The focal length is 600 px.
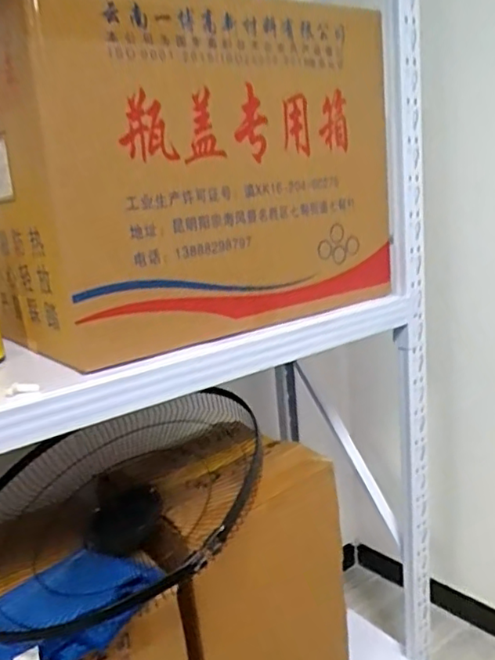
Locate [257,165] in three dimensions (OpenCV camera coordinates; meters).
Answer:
(0.014, -0.231, 0.863)

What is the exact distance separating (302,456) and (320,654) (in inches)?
13.07

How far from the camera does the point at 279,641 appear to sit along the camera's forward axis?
3.171ft

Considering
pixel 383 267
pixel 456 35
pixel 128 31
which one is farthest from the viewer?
pixel 456 35

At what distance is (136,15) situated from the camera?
70.1 centimetres

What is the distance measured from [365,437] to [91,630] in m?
1.098

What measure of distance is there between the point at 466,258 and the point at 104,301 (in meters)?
1.364

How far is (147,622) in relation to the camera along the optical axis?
2.712ft

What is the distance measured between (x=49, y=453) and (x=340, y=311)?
573 millimetres

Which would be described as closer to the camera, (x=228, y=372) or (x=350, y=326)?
(x=228, y=372)

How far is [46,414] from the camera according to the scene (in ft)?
2.265

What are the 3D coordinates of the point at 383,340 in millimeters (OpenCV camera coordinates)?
(342, 26, 1524)

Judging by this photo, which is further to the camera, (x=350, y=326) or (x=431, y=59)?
(x=431, y=59)

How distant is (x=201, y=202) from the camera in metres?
0.815

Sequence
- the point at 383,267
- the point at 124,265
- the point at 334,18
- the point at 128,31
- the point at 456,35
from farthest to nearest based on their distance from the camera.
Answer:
the point at 456,35
the point at 383,267
the point at 334,18
the point at 124,265
the point at 128,31

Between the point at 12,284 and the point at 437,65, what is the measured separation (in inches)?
44.84

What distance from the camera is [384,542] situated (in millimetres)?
1803

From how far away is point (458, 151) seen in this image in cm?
161.2

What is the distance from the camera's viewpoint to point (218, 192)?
2.734 ft

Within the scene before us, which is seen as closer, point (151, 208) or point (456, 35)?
point (151, 208)

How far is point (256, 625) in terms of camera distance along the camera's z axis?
950mm

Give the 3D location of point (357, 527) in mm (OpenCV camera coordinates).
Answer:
(331, 595, 1801)

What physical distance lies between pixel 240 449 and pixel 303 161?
0.504m
